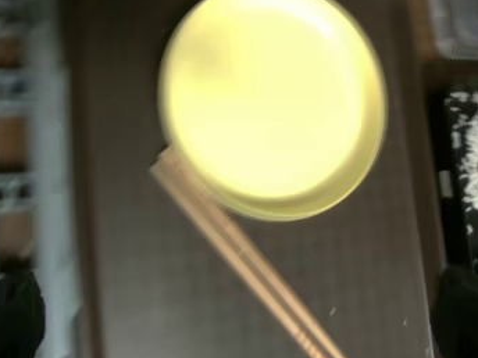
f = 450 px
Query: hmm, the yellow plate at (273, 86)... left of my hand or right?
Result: right
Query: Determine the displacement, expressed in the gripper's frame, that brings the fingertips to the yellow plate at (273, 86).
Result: right: 3.3 centimeters / down: 5.4 centimeters / forward: 27.3 centimeters
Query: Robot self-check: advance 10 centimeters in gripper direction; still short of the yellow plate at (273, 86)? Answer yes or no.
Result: yes
